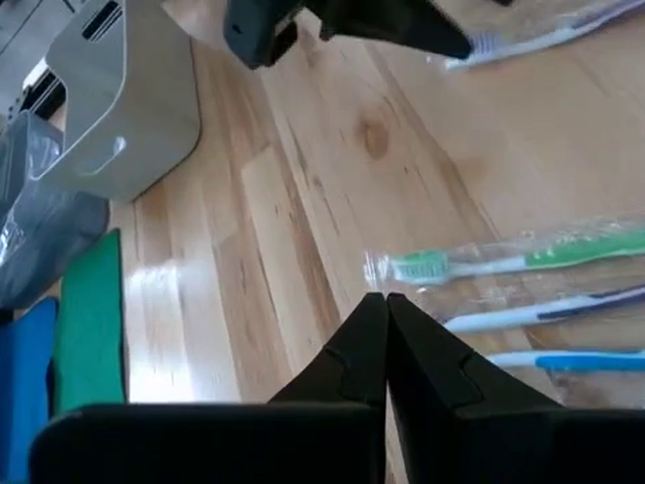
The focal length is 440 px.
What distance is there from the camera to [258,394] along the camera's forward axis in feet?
0.917

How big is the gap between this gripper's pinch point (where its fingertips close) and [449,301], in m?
0.128

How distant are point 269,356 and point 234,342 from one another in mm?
35

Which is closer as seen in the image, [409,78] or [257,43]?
[257,43]

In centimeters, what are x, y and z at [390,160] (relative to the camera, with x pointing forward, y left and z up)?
(27.8, -4.4, 5.2)

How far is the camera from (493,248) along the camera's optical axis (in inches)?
8.71

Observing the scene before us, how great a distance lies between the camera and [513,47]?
25.2 cm

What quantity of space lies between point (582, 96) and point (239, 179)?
0.249 m

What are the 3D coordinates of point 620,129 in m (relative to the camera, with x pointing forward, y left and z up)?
(0.203, -0.145, 0.055)

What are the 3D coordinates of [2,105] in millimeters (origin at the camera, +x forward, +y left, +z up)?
(3758, 2690, 1146)

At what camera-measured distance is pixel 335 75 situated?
33.5 cm

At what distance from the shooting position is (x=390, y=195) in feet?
0.884

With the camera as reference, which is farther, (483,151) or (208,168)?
(208,168)

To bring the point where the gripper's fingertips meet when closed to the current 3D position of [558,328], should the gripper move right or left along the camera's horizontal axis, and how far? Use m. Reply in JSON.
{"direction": "right", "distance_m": 0.092}

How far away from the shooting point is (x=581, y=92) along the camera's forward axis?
0.220 m

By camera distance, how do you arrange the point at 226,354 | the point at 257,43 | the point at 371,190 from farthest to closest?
the point at 226,354 > the point at 371,190 > the point at 257,43

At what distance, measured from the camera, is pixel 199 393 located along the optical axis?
0.310 meters

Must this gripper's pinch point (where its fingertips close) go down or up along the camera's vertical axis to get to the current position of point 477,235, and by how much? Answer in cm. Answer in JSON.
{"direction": "up", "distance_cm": 2.3}

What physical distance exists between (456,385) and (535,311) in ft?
0.518

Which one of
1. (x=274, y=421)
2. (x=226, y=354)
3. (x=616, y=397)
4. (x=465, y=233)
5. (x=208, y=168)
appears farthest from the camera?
(x=208, y=168)

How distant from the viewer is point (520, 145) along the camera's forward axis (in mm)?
230

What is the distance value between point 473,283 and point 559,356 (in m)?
0.054

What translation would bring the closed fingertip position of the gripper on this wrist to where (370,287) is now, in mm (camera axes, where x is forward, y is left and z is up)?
(148, -13, -7)

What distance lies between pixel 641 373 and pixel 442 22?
0.605 ft

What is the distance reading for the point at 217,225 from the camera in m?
0.358

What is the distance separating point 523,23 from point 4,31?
549.2 cm

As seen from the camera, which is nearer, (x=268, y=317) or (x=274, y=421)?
(x=274, y=421)
